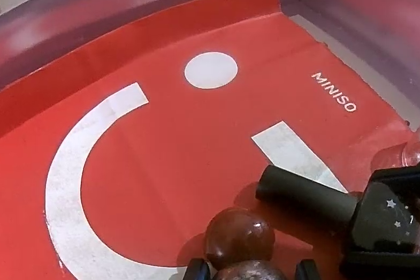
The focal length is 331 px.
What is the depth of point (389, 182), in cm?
13.0
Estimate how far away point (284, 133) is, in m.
0.17
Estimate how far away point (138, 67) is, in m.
0.19
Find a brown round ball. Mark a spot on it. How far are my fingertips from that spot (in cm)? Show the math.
Where the fingertips would meet: pixel (249, 271), depth ~ 13.1 cm
Brown round ball: pixel (238, 237), depth ~ 11.2 cm
Forward = object depth - fingertip depth = 11.2 - 13.1 = -1.9 cm
Right of the fingertips ~ -0.4 cm
Down from the fingertips ~ -1.7 cm
Distance = sqrt(forward**2 + right**2 + down**2) = sqrt((-1.9)**2 + (-0.4)**2 + (-1.7)**2) = 2.6 cm
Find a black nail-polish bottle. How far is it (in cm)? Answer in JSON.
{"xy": [387, 221], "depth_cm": 12.1}
